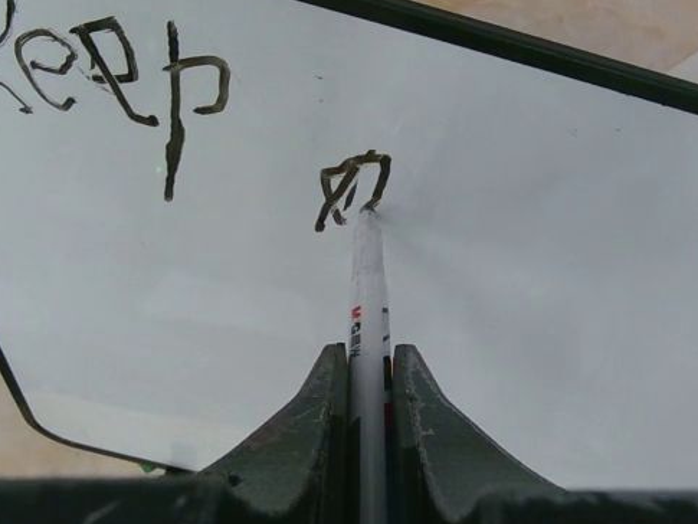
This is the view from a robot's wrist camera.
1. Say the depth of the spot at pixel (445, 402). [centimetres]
9.9 centimetres
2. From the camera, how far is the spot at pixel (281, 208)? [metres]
0.189 metres
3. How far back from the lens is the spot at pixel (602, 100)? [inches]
5.6 inches
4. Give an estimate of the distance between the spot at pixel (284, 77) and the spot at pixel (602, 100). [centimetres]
7.7 centimetres
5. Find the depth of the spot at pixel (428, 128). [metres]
0.158 metres
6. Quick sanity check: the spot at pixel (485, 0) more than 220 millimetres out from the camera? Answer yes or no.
yes
